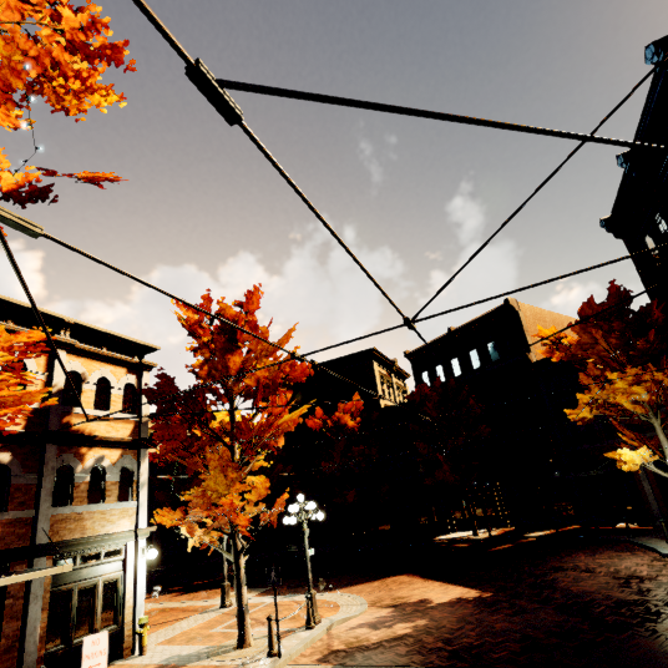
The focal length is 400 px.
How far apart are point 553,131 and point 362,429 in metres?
28.8

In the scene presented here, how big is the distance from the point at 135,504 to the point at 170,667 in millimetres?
4701

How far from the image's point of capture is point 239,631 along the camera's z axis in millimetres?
10474

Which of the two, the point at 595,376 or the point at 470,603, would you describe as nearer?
the point at 470,603

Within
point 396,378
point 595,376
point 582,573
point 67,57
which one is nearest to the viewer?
point 67,57

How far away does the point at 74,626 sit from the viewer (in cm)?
1030

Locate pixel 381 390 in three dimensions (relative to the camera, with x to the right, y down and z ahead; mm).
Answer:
(4296, 5176, 35239)

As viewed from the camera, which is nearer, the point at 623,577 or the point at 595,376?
the point at 623,577

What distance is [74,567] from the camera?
35.2 feet

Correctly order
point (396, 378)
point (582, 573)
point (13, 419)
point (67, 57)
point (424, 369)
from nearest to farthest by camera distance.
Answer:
point (13, 419)
point (67, 57)
point (582, 573)
point (424, 369)
point (396, 378)

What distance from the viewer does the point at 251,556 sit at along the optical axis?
3177 cm

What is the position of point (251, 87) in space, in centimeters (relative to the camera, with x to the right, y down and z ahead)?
(-32, -95, 162)

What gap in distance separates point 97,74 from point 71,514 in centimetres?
1085

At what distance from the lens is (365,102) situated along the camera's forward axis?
1747 millimetres

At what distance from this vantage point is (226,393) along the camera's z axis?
12.1 metres

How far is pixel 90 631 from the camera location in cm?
1066

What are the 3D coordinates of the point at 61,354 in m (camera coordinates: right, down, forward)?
(-8.12, 0.66, 12.01)

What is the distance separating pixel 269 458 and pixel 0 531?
73.8 ft

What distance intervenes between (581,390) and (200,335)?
20.9 m

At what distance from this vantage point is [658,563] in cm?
1282

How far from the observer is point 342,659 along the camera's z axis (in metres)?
8.92

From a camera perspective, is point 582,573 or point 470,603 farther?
point 582,573

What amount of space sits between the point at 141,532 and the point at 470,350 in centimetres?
2435
